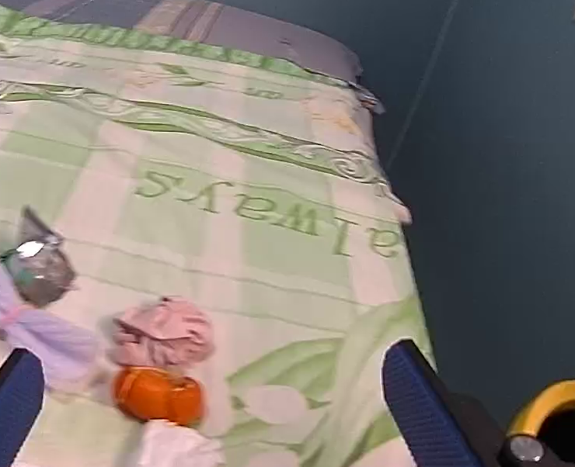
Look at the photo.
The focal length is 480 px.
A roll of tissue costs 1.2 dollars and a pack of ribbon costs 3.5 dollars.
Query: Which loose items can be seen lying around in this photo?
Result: There is a silver crumpled wrapper, a lilac tied piece, a pink crumpled wad, a shiny orange item and a white crumpled piece.
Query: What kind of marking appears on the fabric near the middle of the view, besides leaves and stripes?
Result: Green printed lettering
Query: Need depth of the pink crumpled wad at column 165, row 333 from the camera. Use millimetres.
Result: 354
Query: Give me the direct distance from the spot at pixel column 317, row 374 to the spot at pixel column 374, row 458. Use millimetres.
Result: 91
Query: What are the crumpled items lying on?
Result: A pale green patterned cloth
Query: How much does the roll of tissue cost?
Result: The roll of tissue costs 1.2 dollars.
